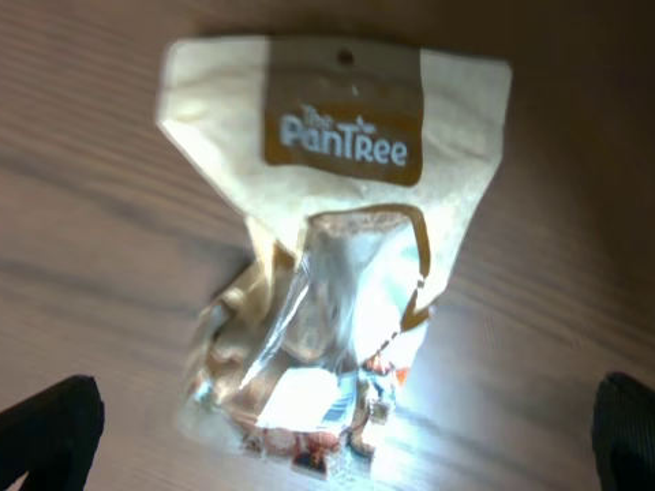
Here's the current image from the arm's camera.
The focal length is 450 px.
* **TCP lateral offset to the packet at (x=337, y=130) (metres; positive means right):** 0.012
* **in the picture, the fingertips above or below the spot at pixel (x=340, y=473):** above
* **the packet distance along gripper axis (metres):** 0.112
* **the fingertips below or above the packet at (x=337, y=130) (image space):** below
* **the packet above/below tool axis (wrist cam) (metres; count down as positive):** -0.035
